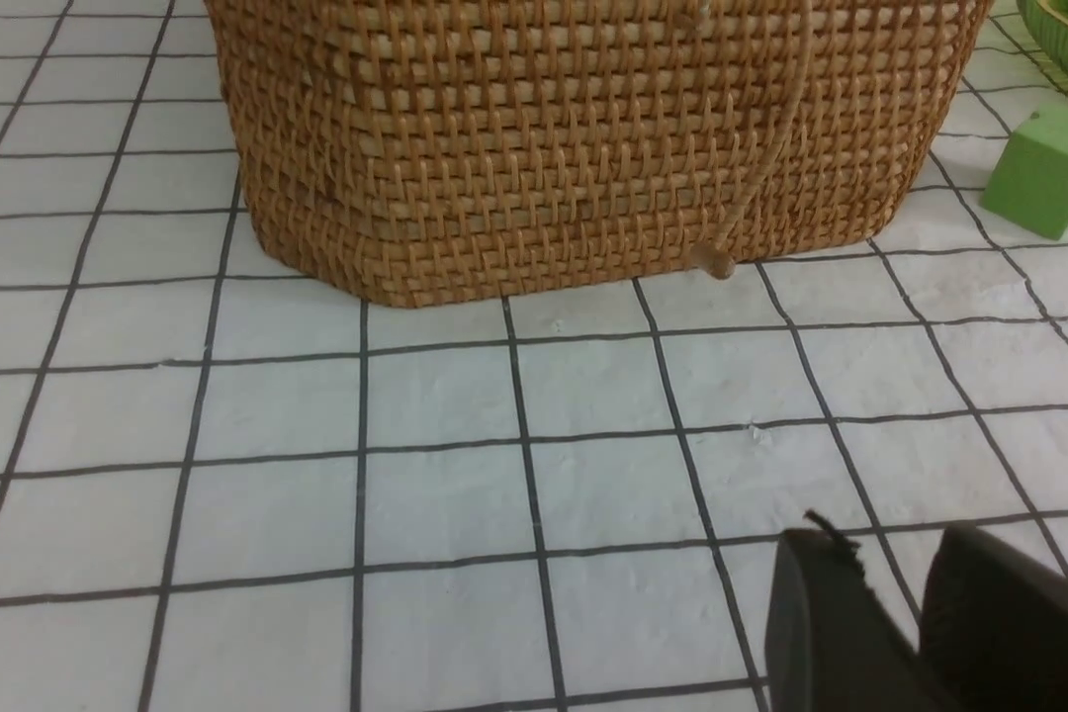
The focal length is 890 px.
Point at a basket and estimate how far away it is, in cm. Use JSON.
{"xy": [504, 146], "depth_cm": 26.7}
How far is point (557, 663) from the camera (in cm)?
21.7
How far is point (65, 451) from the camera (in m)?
0.253
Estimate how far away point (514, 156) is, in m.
0.270
